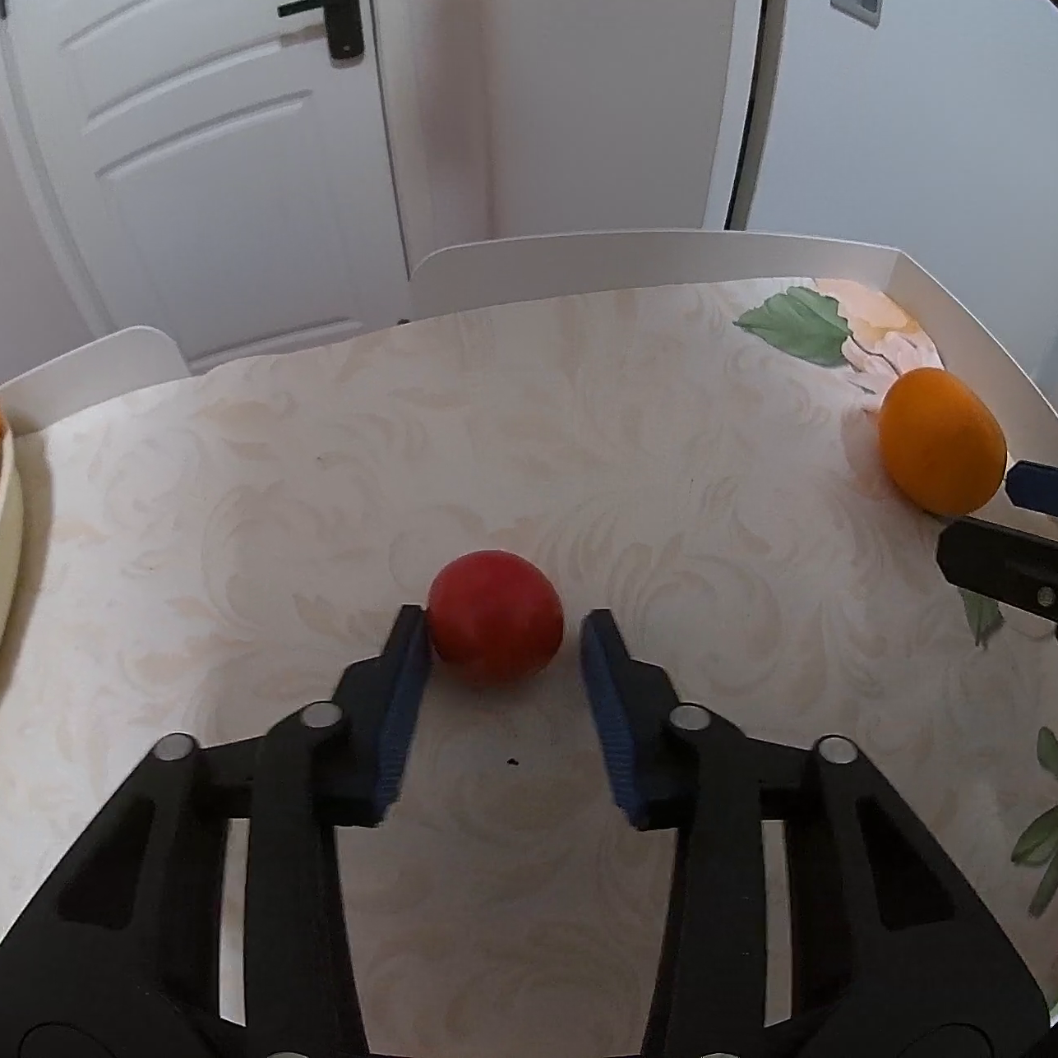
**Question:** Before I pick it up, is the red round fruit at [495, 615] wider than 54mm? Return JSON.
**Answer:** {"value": false}

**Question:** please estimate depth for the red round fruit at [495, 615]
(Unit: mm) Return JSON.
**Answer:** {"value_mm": 106}

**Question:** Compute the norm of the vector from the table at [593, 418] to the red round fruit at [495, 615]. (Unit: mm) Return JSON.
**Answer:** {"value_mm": 89}

